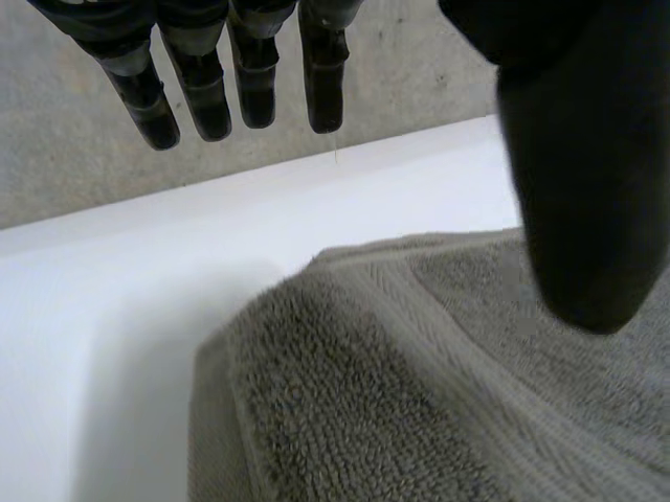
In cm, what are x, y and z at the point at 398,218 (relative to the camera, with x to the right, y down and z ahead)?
(5.3, -3.1, 35.2)

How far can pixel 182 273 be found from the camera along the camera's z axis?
12.26 inches

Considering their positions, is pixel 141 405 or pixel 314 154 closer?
pixel 141 405

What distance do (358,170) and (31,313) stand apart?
358 millimetres

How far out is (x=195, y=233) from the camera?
383 millimetres

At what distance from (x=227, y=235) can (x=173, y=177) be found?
0.767 ft

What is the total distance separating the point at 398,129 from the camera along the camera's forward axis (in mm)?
677

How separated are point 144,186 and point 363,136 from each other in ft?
1.088

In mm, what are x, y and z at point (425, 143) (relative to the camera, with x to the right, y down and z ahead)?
(130, -161, 595)

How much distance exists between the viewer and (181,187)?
0.551m

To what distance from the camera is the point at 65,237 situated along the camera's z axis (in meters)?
0.423

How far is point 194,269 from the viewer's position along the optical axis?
314 mm

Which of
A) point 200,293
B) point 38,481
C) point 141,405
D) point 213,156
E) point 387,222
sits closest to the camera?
point 38,481

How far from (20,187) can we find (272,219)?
12.78 inches

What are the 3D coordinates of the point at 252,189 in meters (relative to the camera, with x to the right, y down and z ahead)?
(-0.100, -0.078, 0.492)

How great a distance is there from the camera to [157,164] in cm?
53.4

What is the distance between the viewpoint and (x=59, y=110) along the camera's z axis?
468 mm

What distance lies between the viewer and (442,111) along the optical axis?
27.71 inches

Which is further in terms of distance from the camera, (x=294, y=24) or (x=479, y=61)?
(x=479, y=61)

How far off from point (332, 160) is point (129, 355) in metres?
0.409

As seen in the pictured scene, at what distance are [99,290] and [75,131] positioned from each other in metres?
0.280

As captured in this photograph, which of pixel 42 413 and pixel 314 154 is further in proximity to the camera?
pixel 314 154

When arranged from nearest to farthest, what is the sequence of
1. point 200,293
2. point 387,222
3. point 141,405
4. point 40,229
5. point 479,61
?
point 141,405 → point 200,293 → point 387,222 → point 40,229 → point 479,61
